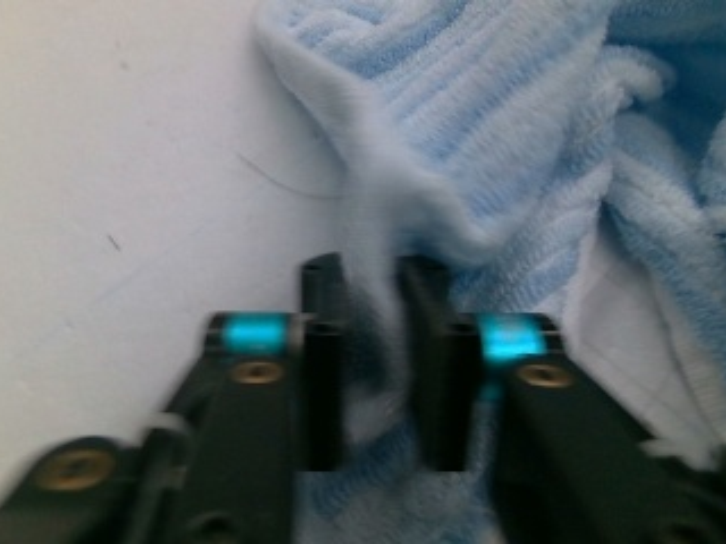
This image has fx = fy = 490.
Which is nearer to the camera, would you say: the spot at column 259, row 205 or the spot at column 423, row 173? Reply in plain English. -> That's the spot at column 423, row 173.
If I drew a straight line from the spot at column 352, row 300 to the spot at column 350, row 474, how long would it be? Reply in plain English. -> Approximately 3.2 cm.
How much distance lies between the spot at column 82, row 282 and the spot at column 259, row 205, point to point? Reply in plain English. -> 5.0 cm or so.
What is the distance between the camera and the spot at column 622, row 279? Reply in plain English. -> 11.3 cm, roughly.
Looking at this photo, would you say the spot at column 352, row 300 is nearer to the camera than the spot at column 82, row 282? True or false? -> True.
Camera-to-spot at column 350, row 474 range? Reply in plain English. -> 8.5 cm from the camera.
